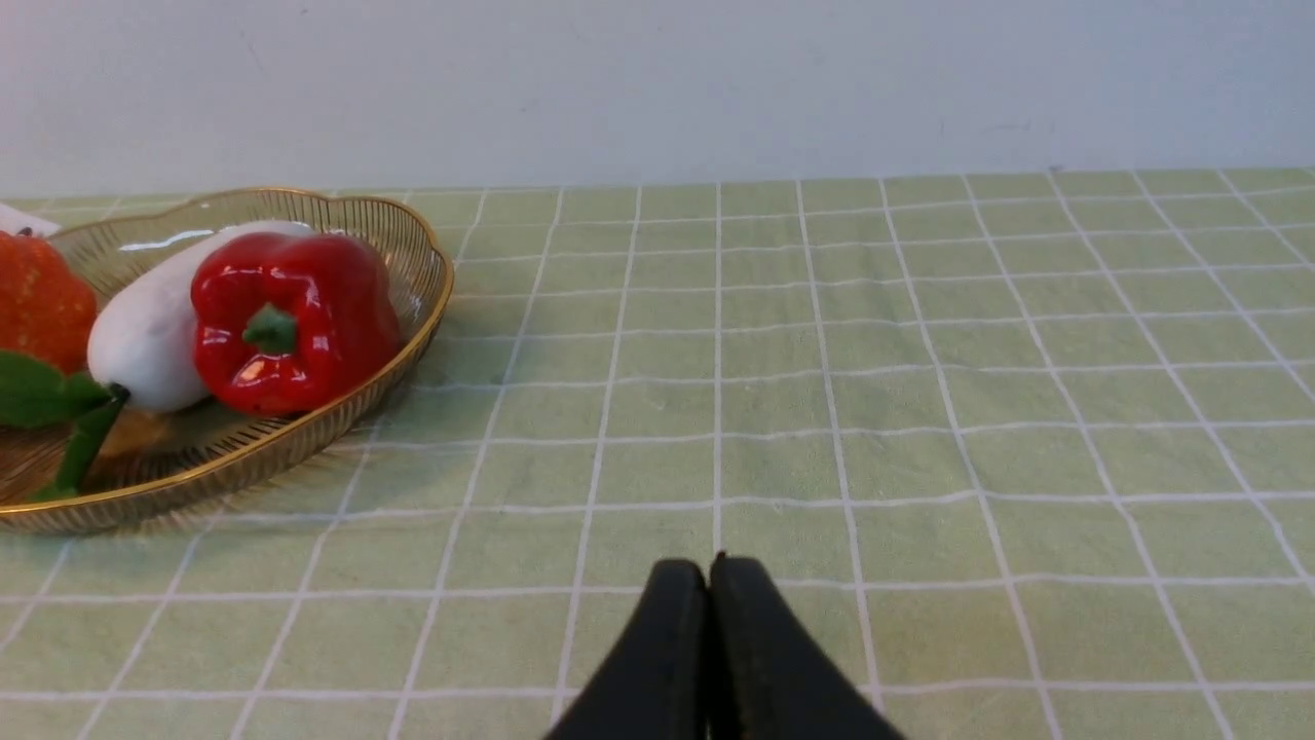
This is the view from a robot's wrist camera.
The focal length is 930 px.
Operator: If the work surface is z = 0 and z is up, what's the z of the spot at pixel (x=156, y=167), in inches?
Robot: about 1.0 inches
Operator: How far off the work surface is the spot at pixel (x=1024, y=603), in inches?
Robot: about 0.0 inches
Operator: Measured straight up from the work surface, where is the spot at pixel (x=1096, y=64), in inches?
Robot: about 2.5 inches
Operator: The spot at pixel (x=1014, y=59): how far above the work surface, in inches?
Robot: about 2.7 inches
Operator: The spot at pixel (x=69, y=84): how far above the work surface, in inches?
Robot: about 3.2 inches
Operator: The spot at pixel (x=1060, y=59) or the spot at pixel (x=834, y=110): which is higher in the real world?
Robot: the spot at pixel (x=1060, y=59)
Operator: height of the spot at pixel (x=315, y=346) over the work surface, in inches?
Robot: about 1.9 inches
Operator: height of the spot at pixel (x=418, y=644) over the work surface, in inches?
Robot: about 0.0 inches
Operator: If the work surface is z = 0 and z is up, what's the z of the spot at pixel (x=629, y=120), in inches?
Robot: about 1.7 inches
